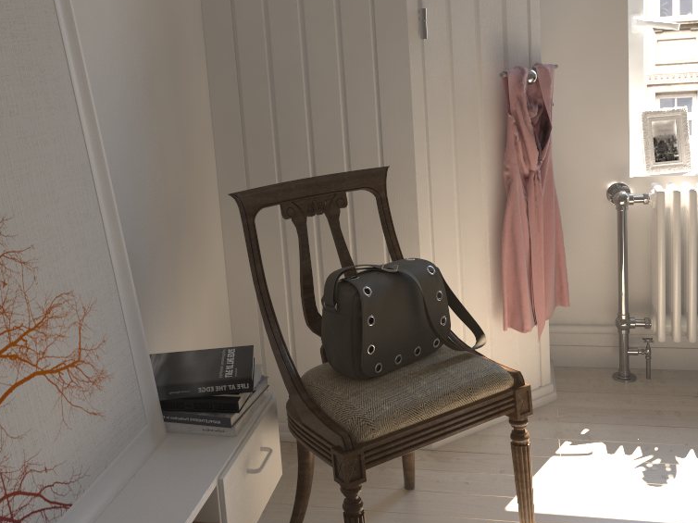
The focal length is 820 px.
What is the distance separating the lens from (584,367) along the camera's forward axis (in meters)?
3.07

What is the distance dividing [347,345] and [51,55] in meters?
0.87

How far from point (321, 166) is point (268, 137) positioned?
0.59 feet

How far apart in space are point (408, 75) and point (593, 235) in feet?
3.46

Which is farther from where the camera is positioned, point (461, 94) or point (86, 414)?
point (461, 94)

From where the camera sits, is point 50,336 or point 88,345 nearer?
point 50,336

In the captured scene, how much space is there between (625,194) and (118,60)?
5.74ft

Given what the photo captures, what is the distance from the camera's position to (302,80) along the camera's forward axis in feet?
7.66

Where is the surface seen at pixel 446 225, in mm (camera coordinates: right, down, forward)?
(289, -109, 2448)

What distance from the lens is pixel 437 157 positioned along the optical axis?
2.38 meters

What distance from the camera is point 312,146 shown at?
2.39 m

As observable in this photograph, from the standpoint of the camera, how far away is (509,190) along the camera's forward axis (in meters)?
2.48

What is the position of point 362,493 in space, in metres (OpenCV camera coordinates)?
(0.03, 0.64, 2.34)

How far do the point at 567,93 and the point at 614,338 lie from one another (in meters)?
0.89

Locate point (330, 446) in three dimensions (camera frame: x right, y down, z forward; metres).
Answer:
(-0.04, 0.38, 1.74)

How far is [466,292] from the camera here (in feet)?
8.33

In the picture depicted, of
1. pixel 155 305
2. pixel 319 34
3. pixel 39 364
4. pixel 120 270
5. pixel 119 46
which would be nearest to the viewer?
pixel 39 364

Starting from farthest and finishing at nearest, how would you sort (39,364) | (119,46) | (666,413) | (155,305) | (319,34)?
(666,413), (319,34), (155,305), (119,46), (39,364)

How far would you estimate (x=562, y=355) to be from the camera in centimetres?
307

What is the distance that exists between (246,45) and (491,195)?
87cm

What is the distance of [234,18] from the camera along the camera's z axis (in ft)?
7.64

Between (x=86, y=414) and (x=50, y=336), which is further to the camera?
(x=86, y=414)

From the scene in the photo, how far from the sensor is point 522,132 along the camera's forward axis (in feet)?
8.03
